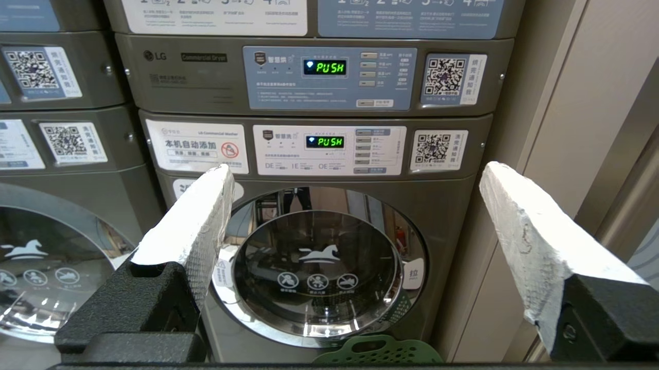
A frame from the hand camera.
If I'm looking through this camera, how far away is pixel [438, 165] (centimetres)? 67.3 centimetres
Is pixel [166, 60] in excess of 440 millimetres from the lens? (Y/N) Y
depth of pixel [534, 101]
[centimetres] 59.3 centimetres
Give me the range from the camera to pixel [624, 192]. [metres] 0.676 metres
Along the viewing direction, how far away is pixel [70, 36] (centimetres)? 55.3 centimetres
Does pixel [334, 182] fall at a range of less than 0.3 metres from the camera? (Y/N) N
